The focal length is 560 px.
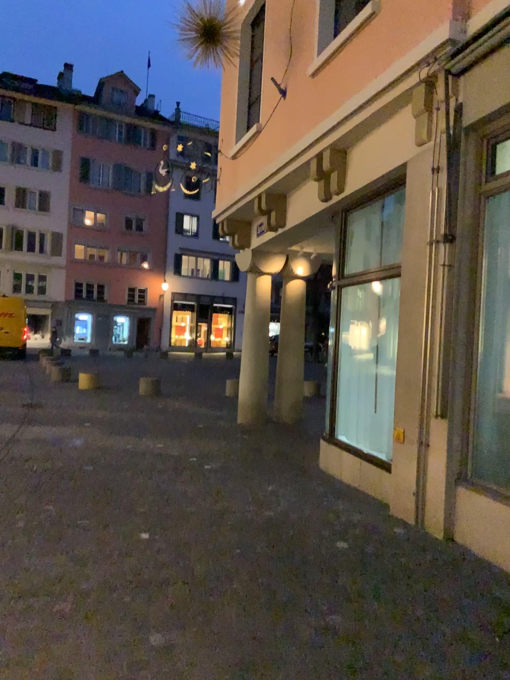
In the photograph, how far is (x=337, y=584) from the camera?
309cm

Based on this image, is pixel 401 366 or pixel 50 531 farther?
pixel 401 366

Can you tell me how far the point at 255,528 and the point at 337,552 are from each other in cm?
68

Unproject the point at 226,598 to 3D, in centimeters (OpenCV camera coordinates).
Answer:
(-15, 136, 290)

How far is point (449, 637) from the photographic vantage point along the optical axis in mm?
2582

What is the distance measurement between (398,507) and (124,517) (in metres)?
2.05

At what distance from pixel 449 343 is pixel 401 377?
0.48 meters

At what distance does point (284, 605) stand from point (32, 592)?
1302 mm

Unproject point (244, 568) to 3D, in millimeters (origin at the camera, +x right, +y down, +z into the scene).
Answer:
(-56, 1368, 3273)

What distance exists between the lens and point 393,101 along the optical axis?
15.0ft

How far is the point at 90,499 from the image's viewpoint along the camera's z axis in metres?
4.56

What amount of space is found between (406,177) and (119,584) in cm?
351

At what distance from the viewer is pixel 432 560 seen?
3.46 meters

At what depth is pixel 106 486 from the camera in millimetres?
4957

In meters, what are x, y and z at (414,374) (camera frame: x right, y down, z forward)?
(1.20, 0.31, 4.23)

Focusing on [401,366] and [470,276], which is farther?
[401,366]

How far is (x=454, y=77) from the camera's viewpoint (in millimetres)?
3877

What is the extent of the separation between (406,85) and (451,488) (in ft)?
10.00

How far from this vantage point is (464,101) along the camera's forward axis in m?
3.83

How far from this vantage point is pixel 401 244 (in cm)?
452
